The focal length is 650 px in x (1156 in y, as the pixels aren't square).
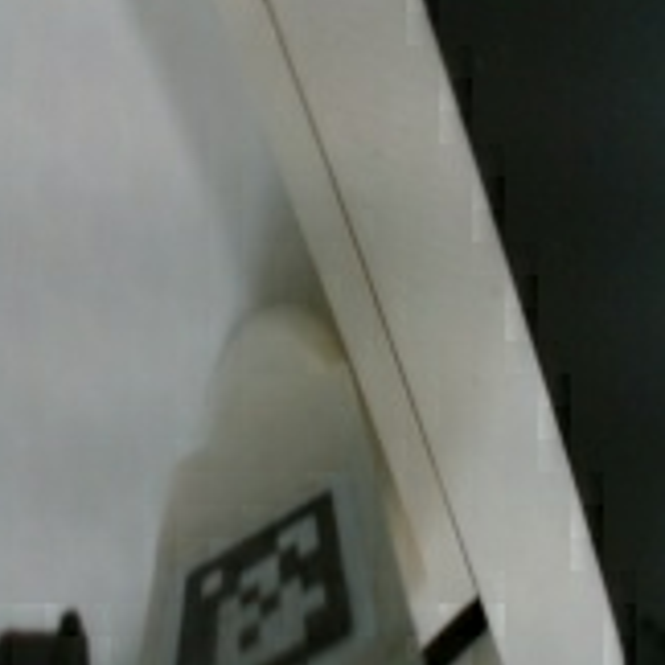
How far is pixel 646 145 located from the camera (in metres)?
0.141

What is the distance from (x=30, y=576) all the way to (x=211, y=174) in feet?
0.208

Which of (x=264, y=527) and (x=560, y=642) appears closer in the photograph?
(x=264, y=527)

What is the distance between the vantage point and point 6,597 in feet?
0.456

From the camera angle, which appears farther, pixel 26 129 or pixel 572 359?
pixel 572 359

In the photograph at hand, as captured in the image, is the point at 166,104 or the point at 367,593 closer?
the point at 367,593

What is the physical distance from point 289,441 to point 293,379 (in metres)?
0.016

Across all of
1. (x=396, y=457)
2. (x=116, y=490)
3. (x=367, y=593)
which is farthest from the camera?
(x=116, y=490)

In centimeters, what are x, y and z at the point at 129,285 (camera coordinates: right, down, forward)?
(-4.2, -0.5, 13.2)

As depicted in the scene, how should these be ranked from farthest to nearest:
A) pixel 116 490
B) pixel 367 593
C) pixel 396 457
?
pixel 116 490 > pixel 396 457 > pixel 367 593

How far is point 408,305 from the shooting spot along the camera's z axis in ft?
0.364

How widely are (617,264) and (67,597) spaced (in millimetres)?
127

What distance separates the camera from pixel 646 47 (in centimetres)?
13.7

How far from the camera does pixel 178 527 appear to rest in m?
0.099

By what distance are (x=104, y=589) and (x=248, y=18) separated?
0.080m

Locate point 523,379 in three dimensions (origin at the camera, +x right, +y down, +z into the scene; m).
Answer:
(0.034, 0.005, 0.115)

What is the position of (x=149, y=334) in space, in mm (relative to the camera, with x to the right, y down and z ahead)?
(-38, 0, 134)

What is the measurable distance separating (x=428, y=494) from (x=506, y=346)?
2.0cm

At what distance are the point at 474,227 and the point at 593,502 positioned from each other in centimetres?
6.6

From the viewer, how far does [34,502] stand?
136 millimetres

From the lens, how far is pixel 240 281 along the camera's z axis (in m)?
0.134

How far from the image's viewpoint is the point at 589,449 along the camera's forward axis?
0.151m

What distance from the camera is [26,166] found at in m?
0.126
